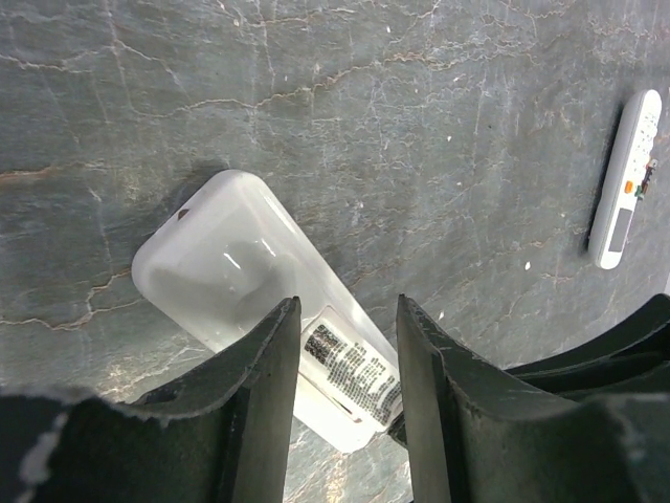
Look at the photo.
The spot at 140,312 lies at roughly 5.5 in from the camera.
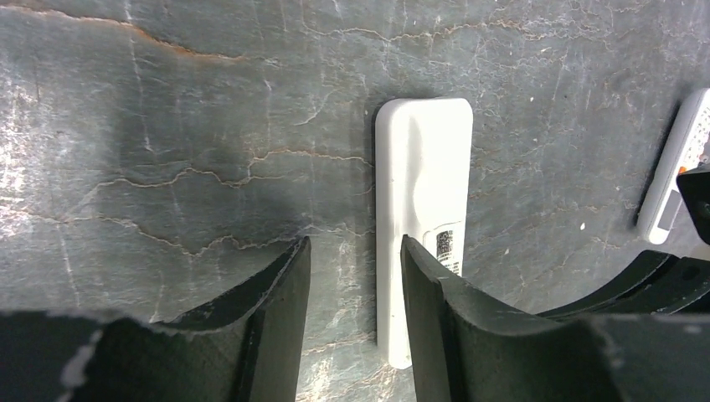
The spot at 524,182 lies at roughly 9.0 in from the camera.
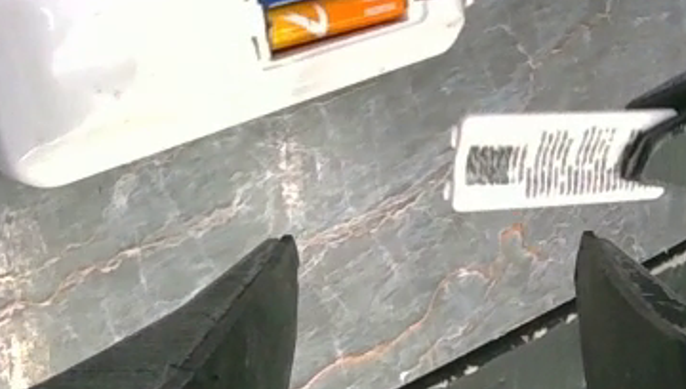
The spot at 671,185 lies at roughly 7.4 in from the camera.
